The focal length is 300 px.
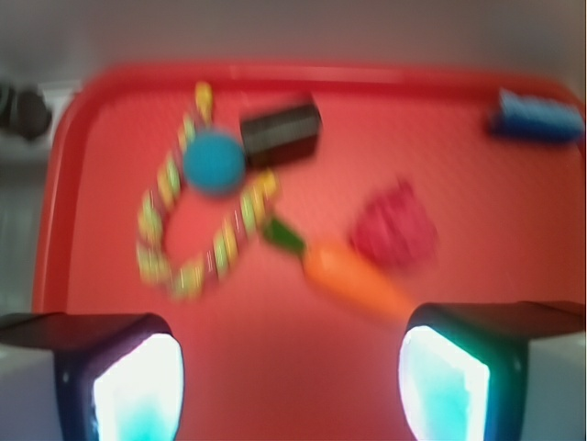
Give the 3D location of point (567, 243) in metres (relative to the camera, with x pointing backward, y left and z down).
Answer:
(-0.198, -0.207, 0.013)

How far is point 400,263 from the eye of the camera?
0.181 metres

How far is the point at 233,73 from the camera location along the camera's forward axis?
8.53 inches

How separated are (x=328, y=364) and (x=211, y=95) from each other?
206 millimetres

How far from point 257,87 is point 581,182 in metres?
0.253

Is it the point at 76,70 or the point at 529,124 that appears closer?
the point at 529,124

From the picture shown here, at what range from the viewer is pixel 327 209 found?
0.209 m

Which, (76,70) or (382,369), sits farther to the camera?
(76,70)

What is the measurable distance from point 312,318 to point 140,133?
184 mm

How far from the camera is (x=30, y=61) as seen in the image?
0.227m

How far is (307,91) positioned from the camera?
219 millimetres

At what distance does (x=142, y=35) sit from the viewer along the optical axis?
0.215 meters

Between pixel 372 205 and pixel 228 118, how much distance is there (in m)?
0.122

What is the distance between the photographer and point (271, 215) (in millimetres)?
205

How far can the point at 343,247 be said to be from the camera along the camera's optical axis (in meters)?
0.186

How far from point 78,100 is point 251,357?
0.231m

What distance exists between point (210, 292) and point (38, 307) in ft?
0.404

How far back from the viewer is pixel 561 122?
188mm

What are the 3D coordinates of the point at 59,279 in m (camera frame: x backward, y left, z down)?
(-0.210, 0.159, 0.040)

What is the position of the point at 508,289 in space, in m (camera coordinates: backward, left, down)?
(-0.196, -0.156, 0.044)
